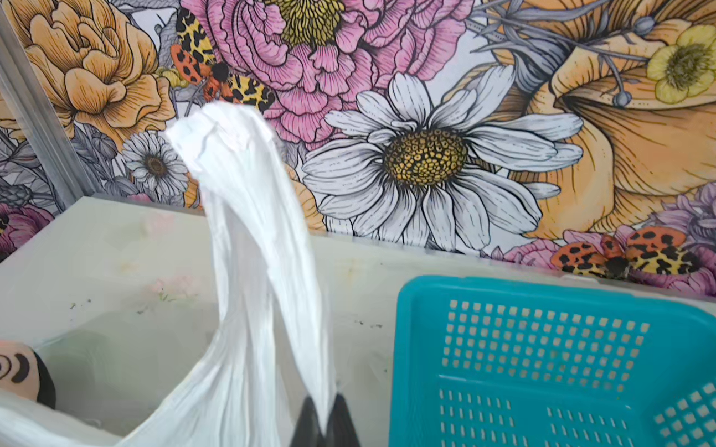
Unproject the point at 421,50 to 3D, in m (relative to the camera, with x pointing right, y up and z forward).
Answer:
(0.067, 0.176, 0.401)

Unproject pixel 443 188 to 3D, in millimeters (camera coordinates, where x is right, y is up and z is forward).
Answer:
(110, 44, 502)

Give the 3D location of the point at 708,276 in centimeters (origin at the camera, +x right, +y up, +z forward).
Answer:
(41.9, -5.7, 49.6)

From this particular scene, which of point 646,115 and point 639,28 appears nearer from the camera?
point 639,28

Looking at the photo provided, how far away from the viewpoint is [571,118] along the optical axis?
415mm

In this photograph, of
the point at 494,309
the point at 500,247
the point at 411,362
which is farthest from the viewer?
the point at 500,247

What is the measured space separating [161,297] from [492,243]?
456 mm

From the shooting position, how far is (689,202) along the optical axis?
44.5 cm

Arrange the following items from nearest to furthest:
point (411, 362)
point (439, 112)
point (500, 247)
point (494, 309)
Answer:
point (411, 362)
point (494, 309)
point (439, 112)
point (500, 247)

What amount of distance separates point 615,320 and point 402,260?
0.815 ft

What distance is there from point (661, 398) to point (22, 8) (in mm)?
861

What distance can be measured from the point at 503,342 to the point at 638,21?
11.89 inches

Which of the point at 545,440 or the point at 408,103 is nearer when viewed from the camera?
the point at 545,440

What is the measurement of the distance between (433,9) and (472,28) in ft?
0.140

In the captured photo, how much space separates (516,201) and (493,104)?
0.419 ft

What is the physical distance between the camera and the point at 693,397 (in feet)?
1.141

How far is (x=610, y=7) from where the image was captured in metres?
0.348

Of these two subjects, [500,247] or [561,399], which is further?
[500,247]

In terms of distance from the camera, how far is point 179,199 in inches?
24.68

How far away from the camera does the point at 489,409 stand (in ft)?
1.277

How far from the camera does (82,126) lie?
0.574 metres

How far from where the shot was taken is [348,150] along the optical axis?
1.635 ft

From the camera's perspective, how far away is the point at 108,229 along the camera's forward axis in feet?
1.866
